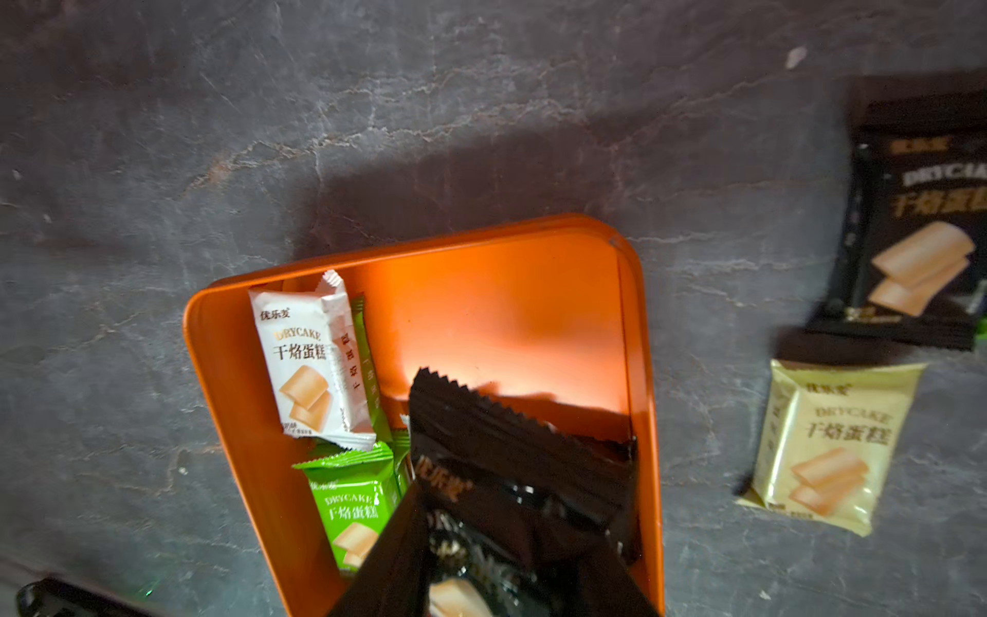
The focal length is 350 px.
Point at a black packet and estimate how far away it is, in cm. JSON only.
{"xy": [536, 562], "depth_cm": 6.4}
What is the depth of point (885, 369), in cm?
14.1
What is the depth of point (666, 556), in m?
0.197
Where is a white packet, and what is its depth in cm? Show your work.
Position in the image: (306, 335)
Opposite edges: (297, 292), (335, 442)
Size in the image = √((335 − 297)² + (442 − 292)²) = 155 px
Real size ≈ 7.6 cm
Depth = focal length × real size / size in the image = 350 × 7.6 / 155 = 17.2 cm
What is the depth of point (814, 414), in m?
0.148
